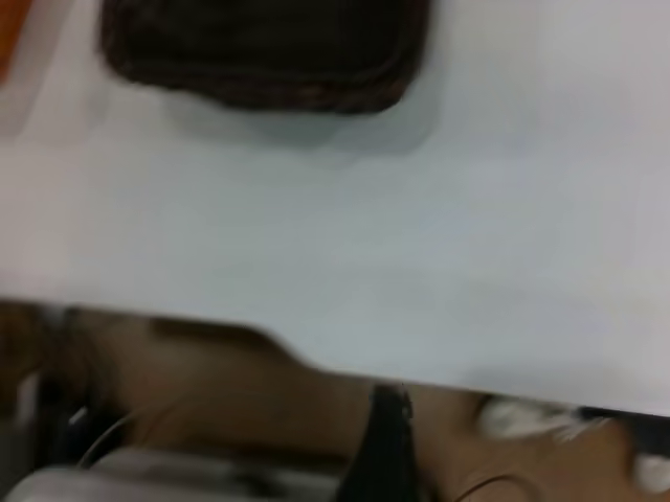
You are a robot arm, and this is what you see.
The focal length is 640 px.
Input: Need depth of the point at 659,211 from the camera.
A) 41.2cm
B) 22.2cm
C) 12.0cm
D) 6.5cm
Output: A
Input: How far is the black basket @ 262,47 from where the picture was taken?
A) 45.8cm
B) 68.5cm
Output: A
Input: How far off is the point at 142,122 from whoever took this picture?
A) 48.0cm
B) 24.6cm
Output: A
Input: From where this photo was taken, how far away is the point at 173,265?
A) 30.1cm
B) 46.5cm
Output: B
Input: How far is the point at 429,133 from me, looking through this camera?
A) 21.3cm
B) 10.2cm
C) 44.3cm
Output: C
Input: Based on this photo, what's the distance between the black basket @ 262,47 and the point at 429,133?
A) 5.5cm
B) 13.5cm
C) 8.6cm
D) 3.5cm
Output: B
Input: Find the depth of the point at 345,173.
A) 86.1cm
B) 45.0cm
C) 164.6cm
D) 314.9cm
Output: B
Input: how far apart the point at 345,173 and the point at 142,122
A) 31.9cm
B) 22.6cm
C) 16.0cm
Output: C
